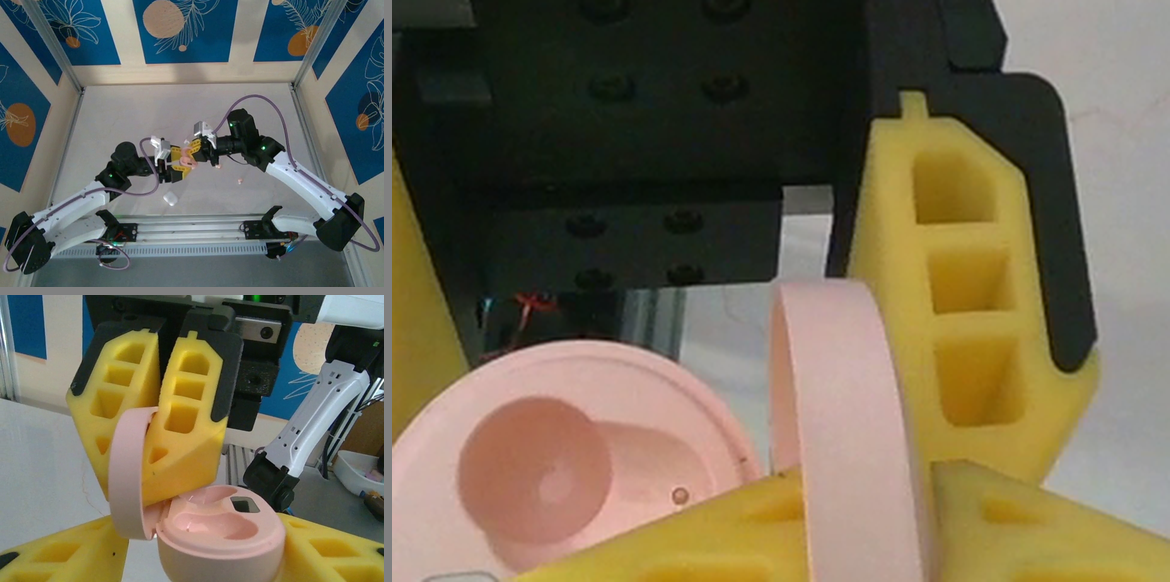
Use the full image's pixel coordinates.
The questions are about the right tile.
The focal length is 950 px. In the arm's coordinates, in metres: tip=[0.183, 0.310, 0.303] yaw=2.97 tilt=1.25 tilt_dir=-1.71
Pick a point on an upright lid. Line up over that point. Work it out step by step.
Upright lid: pixel (849, 433)
Where the gripper would land: (894, 505)
Gap right in the image ~ -0.002 m
Gap up in the image ~ -0.008 m (as if seen from straight overhead; perspective puts the point's pixel above the landing spot)
Image right, in the arm's axes = (cos(yaw), sin(yaw)) = (cos(2.97), sin(2.97)) = (-0.985, 0.171)
Image up, in the arm's axes = (-sin(yaw), cos(yaw)) = (-0.171, -0.985)
Move = gap right * image right + gap up * image up = -0.002 * (-0.985, 0.171) + (-0.008) * (-0.171, -0.985) = (0.003, 0.008) m
Target = tip + move = (0.183, 0.310) + (0.003, 0.008) = (0.186, 0.318) m
Distance to move = sqrt(0.003**2 + 0.008**2) = 0.009 m
Lined up already (within 0.02 m)? 0.009 < 0.02, so yes
